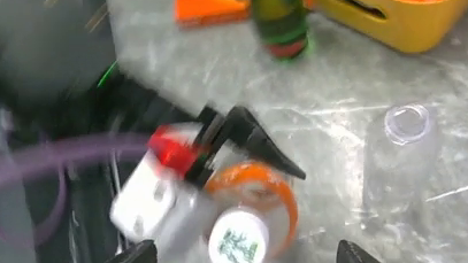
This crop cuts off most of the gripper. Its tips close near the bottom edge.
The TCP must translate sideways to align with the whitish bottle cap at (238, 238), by 0.7 centimeters left.
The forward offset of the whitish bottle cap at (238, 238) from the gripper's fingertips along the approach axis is 5.0 centimeters.
